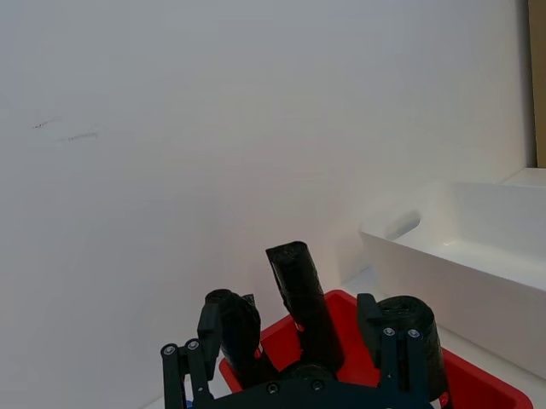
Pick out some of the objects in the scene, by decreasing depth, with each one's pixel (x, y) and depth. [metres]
- white plastic bin: [475, 254]; 0.534 m
- black cylindrical bottle: [293, 265]; 0.360 m
- black cylindrical bottle: [241, 321]; 0.335 m
- red plastic bin: [471, 387]; 0.282 m

